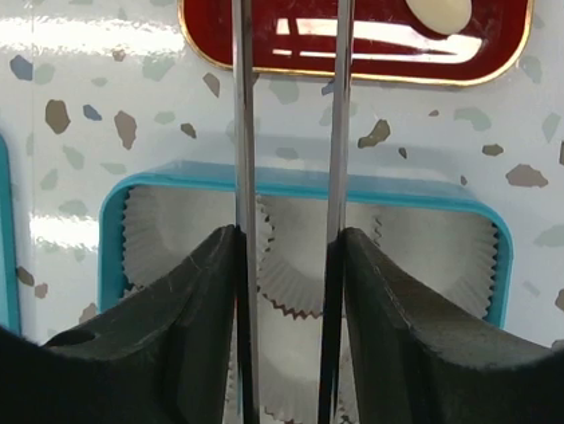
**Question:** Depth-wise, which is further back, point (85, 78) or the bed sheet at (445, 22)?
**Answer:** can't see any bed sheet

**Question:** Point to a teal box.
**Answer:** (446, 200)

